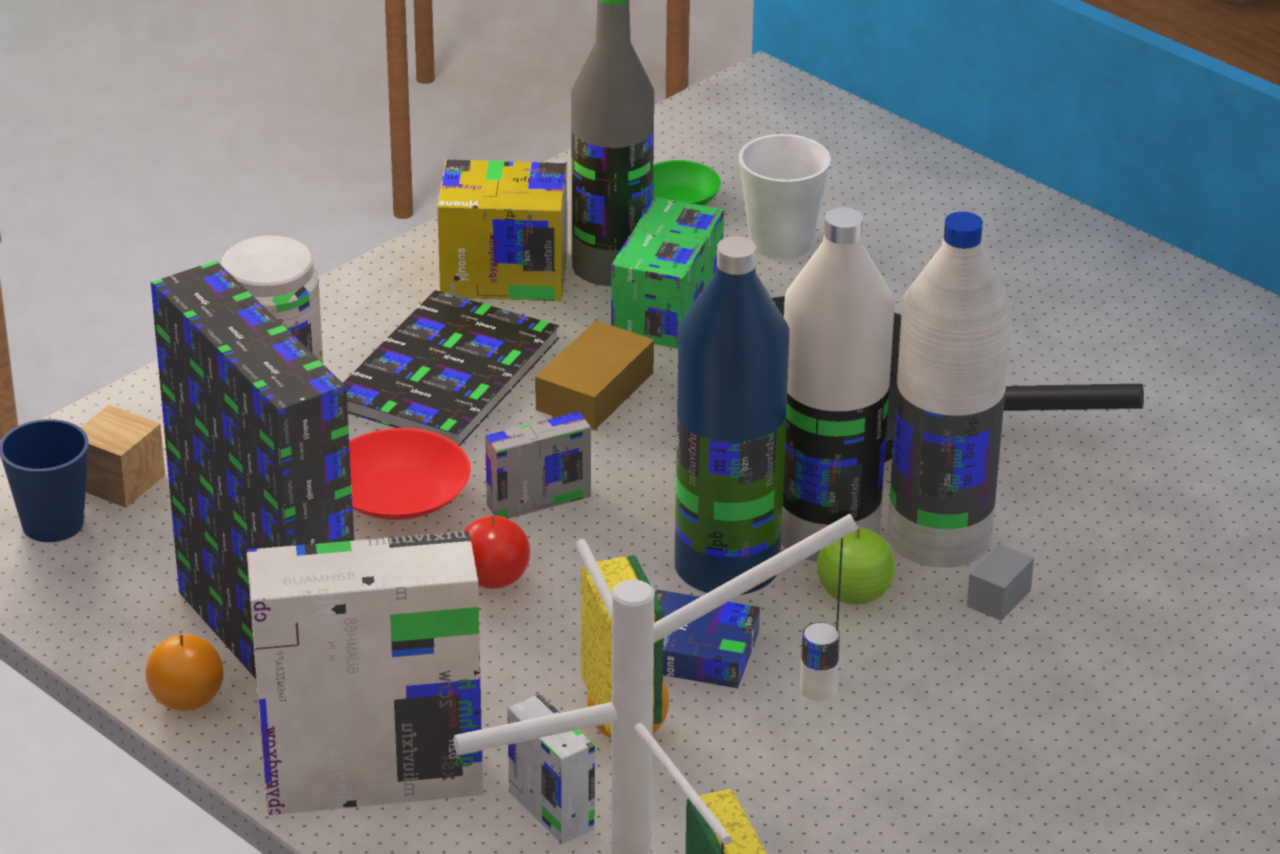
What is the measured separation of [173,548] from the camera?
2.78m

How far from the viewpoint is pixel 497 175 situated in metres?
3.08

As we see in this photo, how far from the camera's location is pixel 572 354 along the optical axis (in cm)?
295.1

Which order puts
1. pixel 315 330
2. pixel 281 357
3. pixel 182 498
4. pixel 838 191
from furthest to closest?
pixel 838 191
pixel 315 330
pixel 182 498
pixel 281 357

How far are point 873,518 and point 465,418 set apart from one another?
384mm

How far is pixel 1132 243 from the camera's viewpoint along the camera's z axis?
10.416 ft

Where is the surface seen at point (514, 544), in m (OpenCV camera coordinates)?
(-0.102, 0.096, 2.708)

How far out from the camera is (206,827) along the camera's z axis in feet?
11.99

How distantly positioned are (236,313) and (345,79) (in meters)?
2.52

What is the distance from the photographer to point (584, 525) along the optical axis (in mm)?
2808

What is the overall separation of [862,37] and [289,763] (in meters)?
1.19

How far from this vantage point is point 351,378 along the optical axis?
2.96 metres

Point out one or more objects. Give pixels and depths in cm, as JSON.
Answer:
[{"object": "box", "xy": [538, 465], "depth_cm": 279.5}]

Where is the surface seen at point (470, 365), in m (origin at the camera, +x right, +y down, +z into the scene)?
(-0.151, -0.055, 2.974)

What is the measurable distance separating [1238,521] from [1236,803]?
0.36 meters

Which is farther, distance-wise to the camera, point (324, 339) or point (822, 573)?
point (324, 339)

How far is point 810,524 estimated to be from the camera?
108.25 inches

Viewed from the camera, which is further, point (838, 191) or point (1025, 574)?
point (838, 191)
